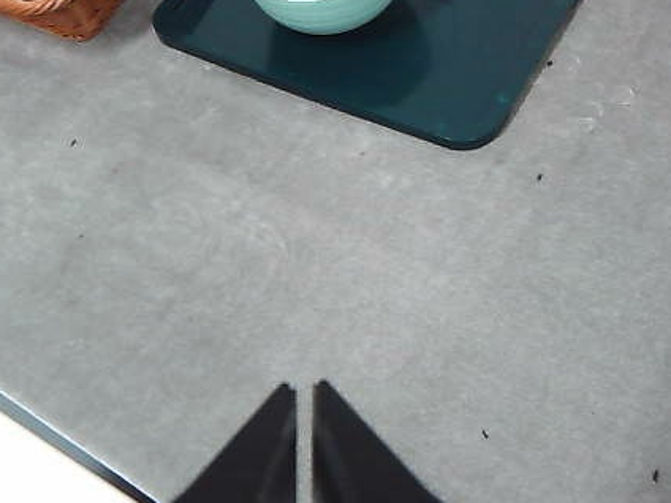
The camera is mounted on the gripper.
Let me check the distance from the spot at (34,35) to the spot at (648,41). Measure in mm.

425 mm

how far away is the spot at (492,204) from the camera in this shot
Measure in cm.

40 cm

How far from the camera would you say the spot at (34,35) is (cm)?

52 cm

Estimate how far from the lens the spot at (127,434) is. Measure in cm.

37 cm

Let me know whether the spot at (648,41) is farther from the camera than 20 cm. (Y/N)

Y

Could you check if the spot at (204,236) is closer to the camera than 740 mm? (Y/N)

Y

